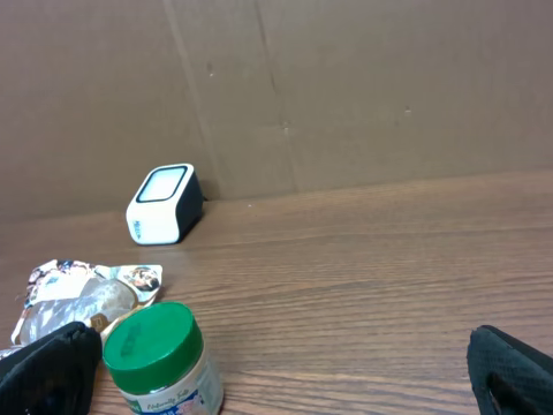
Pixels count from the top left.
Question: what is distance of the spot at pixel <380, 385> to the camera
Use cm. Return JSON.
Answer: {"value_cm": 28.6}

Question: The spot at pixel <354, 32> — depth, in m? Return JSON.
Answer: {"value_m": 0.524}

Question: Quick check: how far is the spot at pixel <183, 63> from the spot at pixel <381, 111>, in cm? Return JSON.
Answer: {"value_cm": 32.7}

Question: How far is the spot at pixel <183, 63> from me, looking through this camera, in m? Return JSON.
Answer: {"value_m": 0.611}

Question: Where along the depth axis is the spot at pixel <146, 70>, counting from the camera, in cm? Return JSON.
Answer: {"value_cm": 63.4}

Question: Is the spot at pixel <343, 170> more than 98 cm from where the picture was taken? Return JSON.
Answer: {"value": false}

